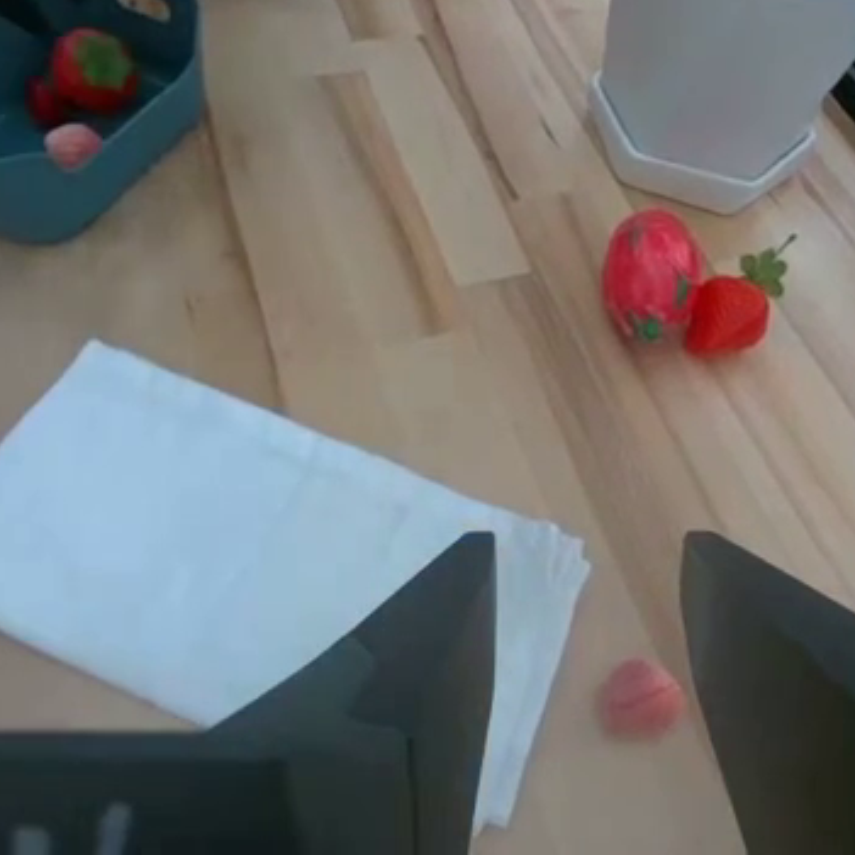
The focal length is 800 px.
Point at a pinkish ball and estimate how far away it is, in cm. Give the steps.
Position in the image: (639, 697)
Edge pixels: (641, 658), (641, 739)
Apparent span = 739 - 658 = 81 px
Real span ≈ 2.8 cm
Distance = focal length · real span / apparent span = 800 · 2.8 / 81 = 27.7 cm
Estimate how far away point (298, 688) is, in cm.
6.4
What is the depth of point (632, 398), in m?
0.372
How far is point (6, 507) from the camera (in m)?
0.301
